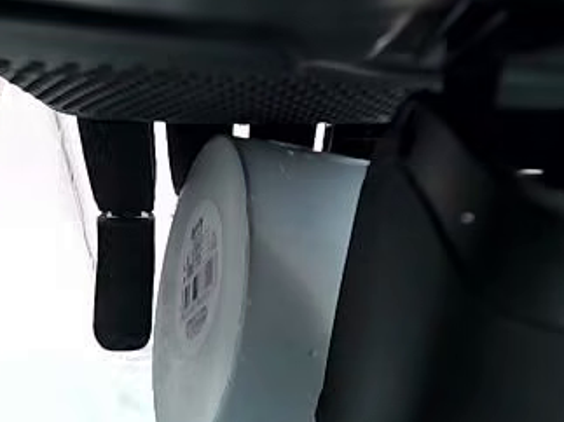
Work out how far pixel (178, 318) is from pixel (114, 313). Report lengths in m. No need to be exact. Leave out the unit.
0.04
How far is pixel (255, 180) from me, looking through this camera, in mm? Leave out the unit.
87
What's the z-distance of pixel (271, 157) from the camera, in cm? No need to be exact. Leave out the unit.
9
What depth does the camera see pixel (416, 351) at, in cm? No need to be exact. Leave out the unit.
5
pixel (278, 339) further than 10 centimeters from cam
no
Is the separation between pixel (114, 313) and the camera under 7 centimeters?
no
